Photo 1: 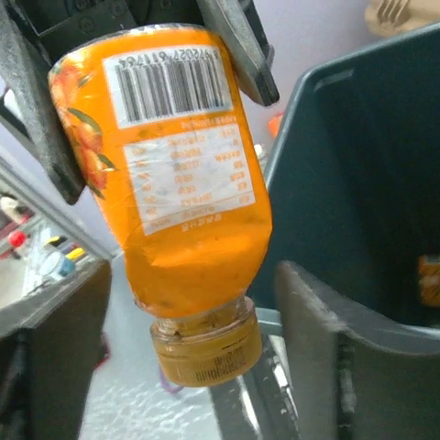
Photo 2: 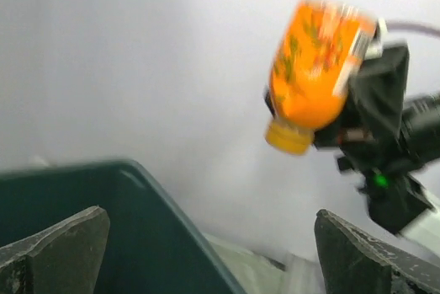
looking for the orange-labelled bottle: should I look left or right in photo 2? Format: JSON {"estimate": "right"}
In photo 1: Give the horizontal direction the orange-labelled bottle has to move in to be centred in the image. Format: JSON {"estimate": "right"}
